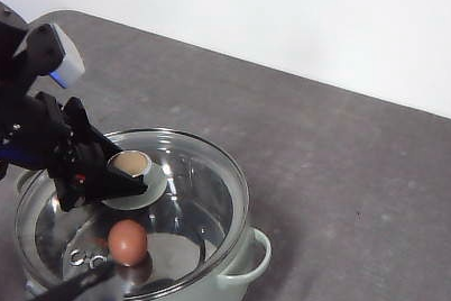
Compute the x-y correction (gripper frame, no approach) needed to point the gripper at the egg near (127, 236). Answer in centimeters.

Shift 16.6 centimeters to the left and 17.2 centimeters down.

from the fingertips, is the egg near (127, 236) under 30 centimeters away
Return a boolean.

false

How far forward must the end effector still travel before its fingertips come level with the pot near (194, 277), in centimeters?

That'd be 29.5 centimeters.

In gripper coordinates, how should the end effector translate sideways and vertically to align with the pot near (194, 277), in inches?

The alignment correction needed for the pot near (194, 277) in the gripper frame is 3.6 inches to the left and 7.5 inches down.

